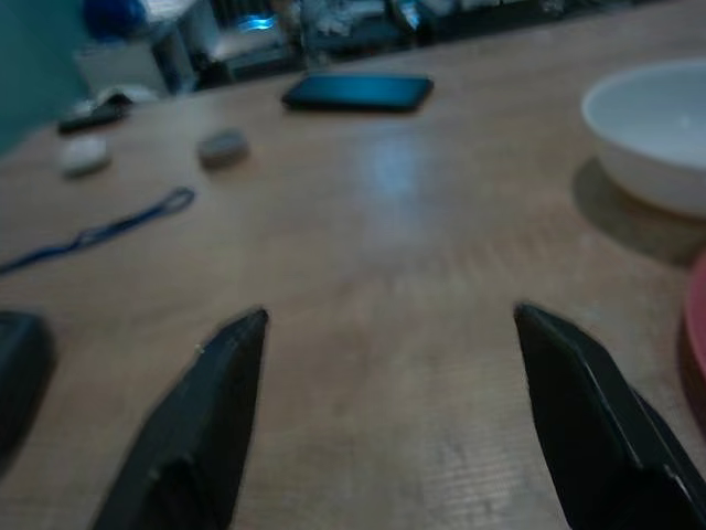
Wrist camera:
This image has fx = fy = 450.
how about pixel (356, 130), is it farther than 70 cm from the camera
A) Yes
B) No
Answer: B
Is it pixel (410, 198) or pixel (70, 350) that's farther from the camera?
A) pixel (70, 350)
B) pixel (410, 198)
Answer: B
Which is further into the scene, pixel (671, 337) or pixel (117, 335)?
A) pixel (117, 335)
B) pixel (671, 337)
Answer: A
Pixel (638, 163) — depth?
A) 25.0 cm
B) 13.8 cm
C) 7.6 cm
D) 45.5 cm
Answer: A
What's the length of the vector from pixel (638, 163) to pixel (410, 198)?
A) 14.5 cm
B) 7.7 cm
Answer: A
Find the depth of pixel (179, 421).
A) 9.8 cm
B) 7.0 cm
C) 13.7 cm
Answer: B
